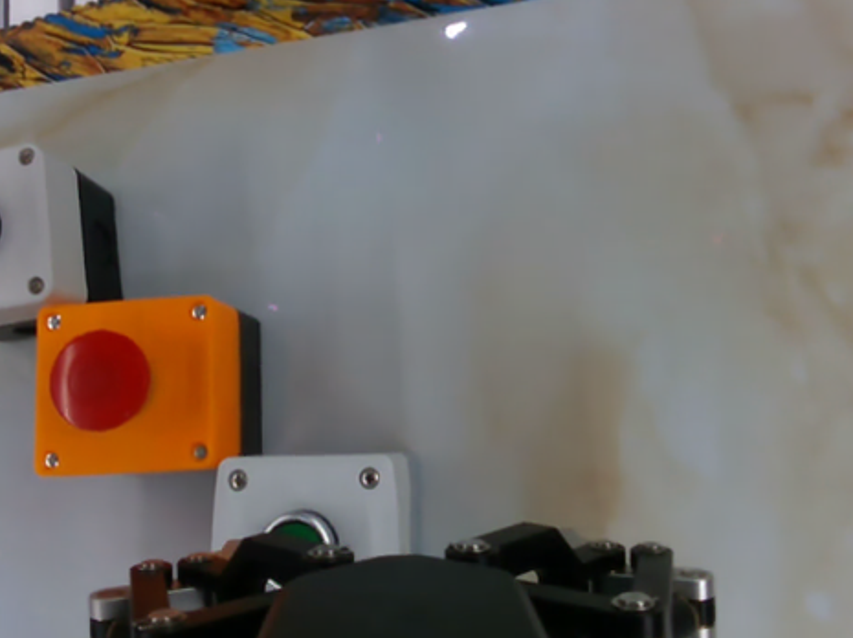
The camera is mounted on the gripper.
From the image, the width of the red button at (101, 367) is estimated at 4.0 cm.
